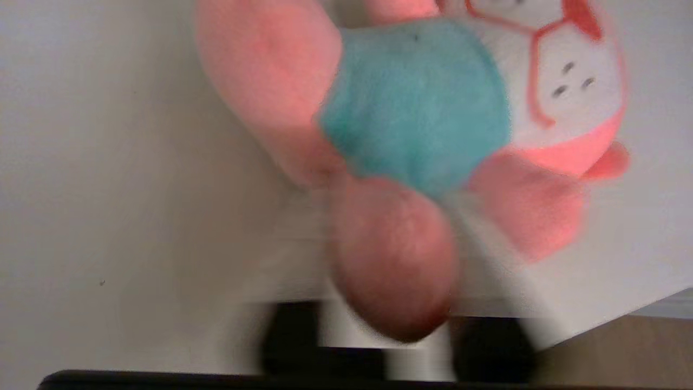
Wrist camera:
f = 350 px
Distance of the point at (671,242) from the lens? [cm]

about 27.1 centimetres

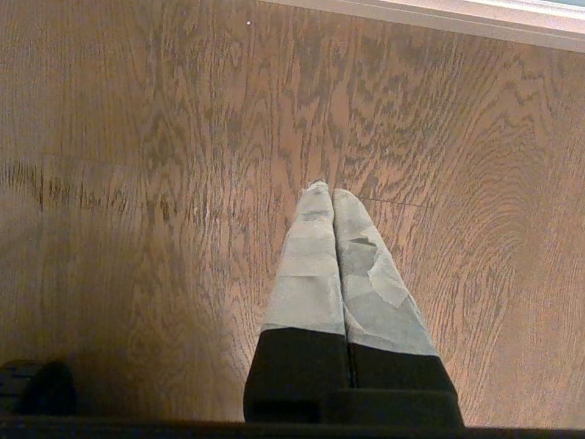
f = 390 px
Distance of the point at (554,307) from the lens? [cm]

about 57.9 centimetres

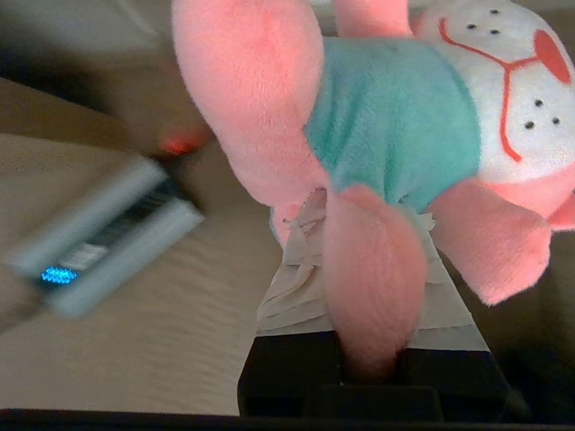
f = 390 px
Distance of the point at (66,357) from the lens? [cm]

about 58.6 centimetres

